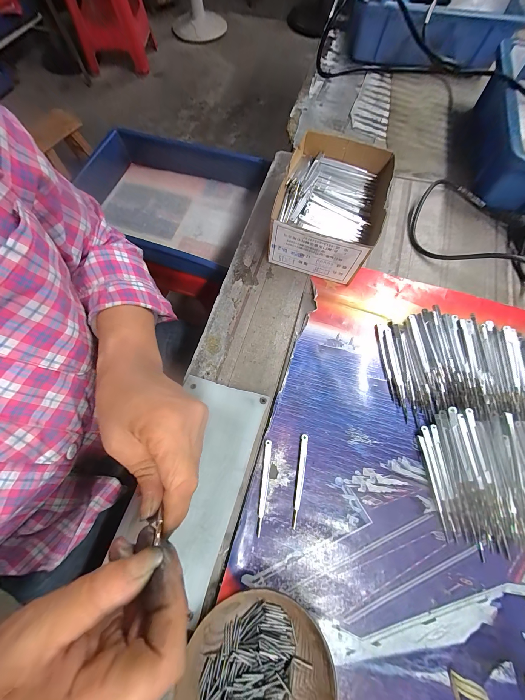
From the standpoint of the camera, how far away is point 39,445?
212mm

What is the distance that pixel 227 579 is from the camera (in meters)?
0.22

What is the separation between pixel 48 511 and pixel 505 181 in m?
0.67

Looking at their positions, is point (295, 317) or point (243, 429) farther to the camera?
point (295, 317)

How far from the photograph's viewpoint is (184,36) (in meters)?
1.48

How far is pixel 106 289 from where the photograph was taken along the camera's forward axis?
0.820 ft

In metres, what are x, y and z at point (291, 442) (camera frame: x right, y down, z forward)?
(0.031, 0.098, 0.263)

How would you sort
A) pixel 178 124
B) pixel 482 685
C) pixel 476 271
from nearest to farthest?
pixel 482 685 → pixel 476 271 → pixel 178 124

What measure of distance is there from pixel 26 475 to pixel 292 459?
237 mm

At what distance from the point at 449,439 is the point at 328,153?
0.37 meters

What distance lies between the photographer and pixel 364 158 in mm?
321

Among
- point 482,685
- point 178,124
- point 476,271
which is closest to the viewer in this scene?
point 482,685

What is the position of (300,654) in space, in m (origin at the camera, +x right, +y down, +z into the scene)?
(0.031, 0.249, 0.203)

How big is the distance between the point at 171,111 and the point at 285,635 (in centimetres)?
196.9

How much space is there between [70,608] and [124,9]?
2179 millimetres

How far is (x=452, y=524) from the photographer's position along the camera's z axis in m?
0.24

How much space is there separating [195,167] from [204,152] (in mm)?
51

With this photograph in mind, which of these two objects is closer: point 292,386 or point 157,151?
point 292,386

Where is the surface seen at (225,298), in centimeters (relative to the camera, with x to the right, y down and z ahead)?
(-4.7, -6.5, 31.7)

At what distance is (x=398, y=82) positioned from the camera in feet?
1.51

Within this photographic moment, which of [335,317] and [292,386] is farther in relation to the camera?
[335,317]

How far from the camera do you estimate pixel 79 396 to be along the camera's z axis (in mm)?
238

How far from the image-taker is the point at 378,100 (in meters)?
0.45
